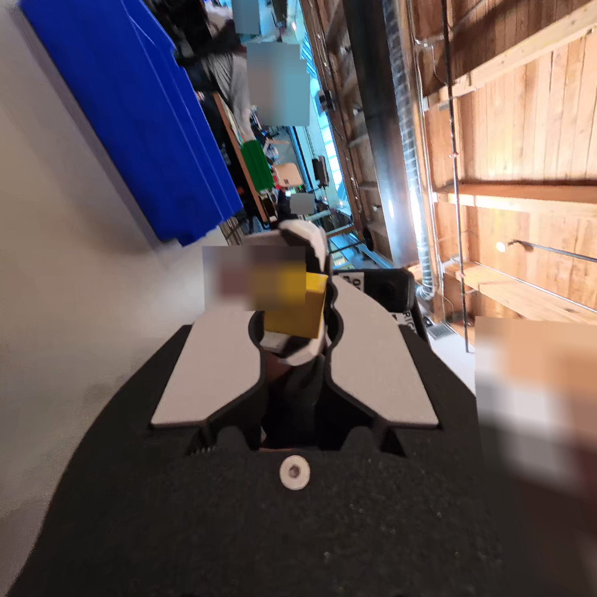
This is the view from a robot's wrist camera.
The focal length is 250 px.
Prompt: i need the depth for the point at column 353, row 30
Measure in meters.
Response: 3.322

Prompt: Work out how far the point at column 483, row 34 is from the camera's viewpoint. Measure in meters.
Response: 2.667

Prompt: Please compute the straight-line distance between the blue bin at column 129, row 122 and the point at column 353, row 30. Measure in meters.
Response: 4.607

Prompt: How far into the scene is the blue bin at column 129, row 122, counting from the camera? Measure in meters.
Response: 0.300

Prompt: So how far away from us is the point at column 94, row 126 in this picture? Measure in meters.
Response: 0.303

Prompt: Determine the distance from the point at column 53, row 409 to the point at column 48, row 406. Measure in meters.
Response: 0.004

